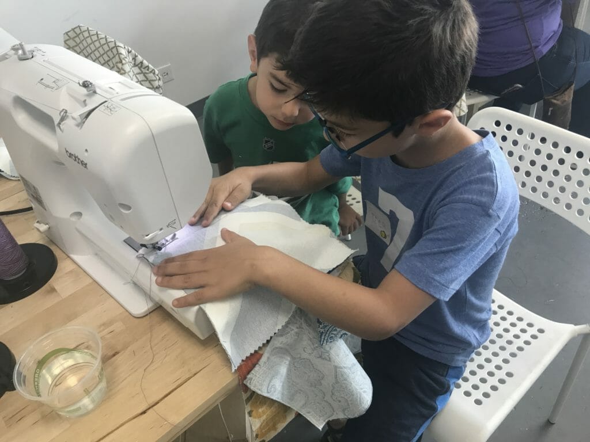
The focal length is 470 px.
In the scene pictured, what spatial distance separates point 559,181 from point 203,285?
0.81 meters

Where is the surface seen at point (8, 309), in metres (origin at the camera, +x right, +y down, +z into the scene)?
(-0.48, 0.15, 0.79)

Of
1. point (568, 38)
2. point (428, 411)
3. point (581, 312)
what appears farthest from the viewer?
point (568, 38)

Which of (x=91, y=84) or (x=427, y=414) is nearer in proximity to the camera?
(x=91, y=84)

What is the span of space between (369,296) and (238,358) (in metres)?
0.21

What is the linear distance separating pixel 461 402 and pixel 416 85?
2.05 feet

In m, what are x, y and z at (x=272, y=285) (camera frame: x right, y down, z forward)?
(-0.03, 0.09, 0.69)

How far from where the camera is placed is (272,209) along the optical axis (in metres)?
0.84

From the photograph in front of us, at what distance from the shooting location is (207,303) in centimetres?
68

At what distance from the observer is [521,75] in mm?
1963

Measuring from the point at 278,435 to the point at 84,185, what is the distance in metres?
1.03

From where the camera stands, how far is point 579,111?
2354 mm

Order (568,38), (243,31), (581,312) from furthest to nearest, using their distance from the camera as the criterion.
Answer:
(243,31) > (568,38) > (581,312)

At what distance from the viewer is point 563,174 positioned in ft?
3.34

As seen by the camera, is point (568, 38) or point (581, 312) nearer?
point (581, 312)

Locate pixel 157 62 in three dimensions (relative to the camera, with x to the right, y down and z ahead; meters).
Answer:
(-0.73, -0.84, 2.47)

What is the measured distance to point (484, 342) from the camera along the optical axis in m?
1.00

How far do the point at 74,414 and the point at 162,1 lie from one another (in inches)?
86.8

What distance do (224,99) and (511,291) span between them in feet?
4.24

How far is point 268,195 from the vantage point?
3.36ft

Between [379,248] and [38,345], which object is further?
[379,248]

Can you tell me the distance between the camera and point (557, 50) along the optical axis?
203 centimetres

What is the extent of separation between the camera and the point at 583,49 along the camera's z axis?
2045mm
